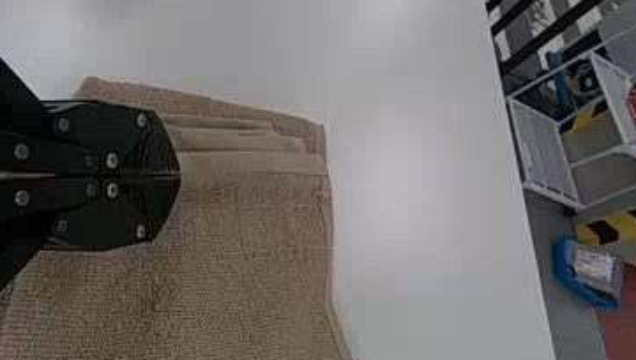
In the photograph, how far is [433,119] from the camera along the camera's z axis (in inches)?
16.66

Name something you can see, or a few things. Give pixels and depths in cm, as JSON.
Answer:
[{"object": "towel", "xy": [193, 288], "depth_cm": 22.5}]

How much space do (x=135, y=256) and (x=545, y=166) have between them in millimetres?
2103

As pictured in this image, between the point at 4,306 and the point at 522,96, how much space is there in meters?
2.542

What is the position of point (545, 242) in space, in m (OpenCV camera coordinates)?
(1.050, 0.290, 1.799)

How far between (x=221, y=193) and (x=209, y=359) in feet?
0.326

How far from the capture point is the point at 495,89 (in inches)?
20.30

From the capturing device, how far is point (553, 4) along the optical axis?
322.1 centimetres

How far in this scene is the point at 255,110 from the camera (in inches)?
11.68

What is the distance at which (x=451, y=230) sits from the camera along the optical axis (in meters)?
0.360

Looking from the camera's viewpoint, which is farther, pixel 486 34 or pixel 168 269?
pixel 486 34

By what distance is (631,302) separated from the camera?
6.282 ft

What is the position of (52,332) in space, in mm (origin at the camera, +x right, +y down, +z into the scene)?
(-134, 77, 189)

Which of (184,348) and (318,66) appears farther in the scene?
(318,66)

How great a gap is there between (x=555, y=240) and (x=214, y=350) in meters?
2.015

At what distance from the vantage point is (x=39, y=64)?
24.6cm

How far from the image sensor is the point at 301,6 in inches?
15.80

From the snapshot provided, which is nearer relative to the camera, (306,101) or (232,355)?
(232,355)
